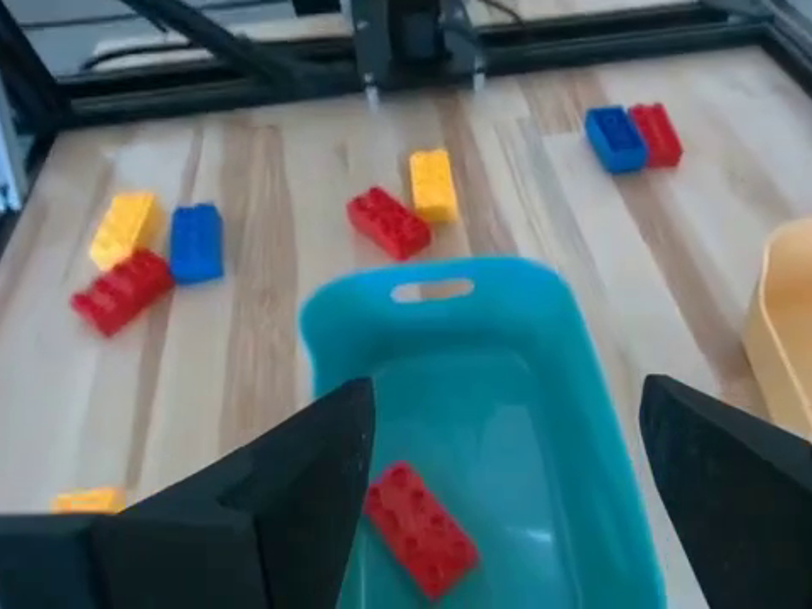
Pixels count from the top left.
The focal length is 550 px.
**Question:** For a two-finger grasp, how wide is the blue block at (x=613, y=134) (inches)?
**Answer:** 1.5 in.

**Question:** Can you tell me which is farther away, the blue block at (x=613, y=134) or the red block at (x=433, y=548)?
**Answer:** The blue block.

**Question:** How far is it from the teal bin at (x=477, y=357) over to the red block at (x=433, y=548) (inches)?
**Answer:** 4.7 in.

